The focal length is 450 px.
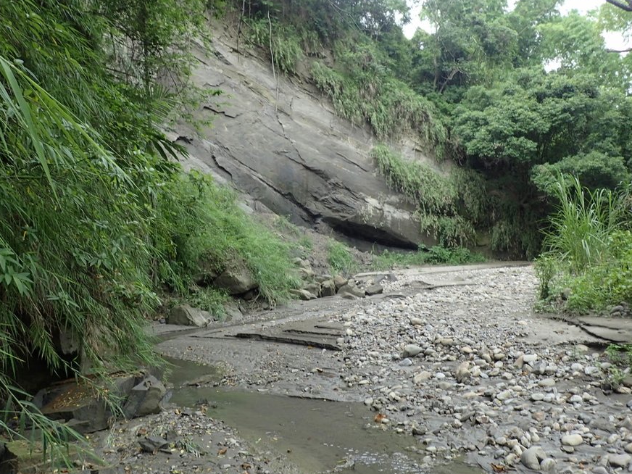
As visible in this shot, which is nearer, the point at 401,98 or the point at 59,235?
the point at 59,235

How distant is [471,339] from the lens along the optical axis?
4571 mm

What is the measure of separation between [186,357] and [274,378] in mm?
1396

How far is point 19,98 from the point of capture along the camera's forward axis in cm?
88

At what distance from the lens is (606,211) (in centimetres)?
624

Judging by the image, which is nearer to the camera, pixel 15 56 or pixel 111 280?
pixel 15 56

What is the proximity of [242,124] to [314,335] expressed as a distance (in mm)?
9417

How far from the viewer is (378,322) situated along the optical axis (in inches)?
233

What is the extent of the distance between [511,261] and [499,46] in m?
8.62

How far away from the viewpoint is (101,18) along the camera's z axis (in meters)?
3.71

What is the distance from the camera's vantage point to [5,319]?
85.1 inches

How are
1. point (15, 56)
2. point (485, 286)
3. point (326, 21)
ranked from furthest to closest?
point (326, 21), point (485, 286), point (15, 56)

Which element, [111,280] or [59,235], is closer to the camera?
[59,235]

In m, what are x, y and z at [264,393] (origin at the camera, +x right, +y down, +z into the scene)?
(-0.47, 1.43, 4.11)

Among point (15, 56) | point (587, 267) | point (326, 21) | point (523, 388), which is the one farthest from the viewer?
point (326, 21)

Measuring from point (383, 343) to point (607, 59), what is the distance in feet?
57.2

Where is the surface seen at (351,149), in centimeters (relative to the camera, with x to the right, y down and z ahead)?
(120, -290, 1509)

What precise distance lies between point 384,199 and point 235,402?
38.4 ft

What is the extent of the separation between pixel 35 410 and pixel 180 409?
45.0 inches

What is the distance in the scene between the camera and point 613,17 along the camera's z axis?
1557 centimetres

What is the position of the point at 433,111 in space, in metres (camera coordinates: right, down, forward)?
(4.40, -4.65, 16.82)

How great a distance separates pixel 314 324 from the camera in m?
6.31

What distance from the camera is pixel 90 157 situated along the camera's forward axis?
89.1 inches
